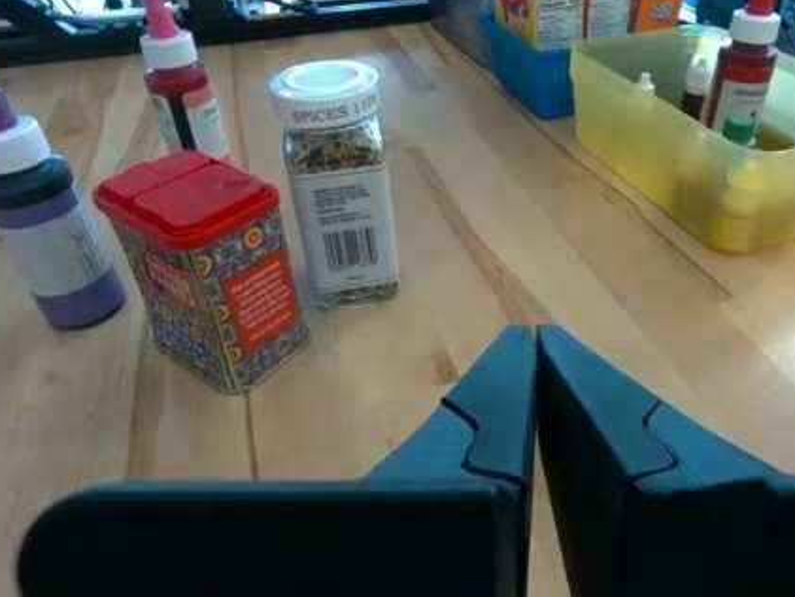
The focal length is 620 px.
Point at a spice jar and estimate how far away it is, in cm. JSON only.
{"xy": [325, 89], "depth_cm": 24.4}
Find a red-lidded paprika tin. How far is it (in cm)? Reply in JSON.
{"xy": [186, 206], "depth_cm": 22.3}
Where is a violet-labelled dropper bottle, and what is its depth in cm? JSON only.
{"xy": [23, 182], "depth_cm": 24.7}
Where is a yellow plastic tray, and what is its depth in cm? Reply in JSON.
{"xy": [752, 199], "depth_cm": 31.2}
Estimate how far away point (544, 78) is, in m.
0.458
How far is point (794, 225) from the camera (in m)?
0.336
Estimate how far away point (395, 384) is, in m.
0.262
